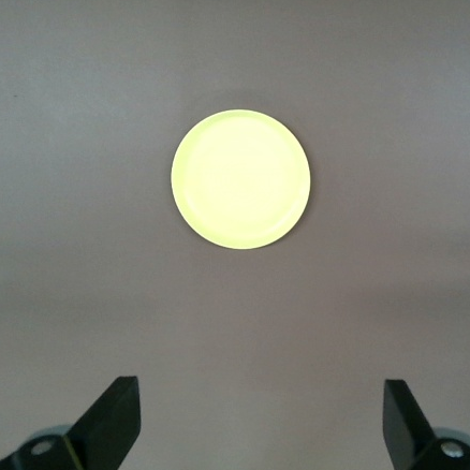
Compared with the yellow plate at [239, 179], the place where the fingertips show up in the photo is lower.
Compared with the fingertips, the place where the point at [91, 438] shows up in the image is lower.
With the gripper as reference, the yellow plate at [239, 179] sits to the left.
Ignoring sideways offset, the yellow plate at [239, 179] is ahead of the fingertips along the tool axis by 16 in.
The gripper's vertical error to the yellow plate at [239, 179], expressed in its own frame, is 4 in up.
